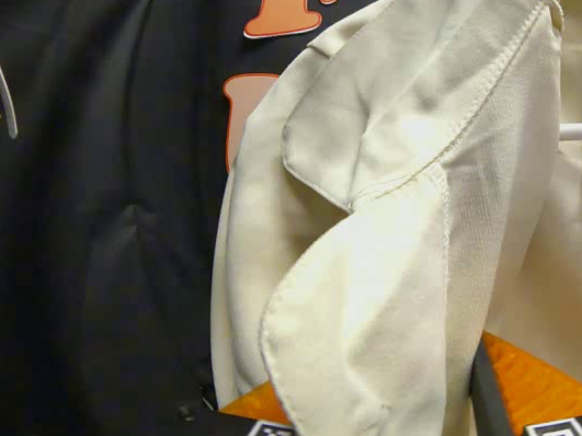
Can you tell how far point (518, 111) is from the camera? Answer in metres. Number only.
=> 0.080
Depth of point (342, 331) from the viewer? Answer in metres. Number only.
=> 0.083
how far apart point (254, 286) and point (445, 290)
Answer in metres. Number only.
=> 0.085
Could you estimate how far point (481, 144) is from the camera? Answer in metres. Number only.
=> 0.082
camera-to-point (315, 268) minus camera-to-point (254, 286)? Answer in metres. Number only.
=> -0.068
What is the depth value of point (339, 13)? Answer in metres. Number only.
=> 0.570
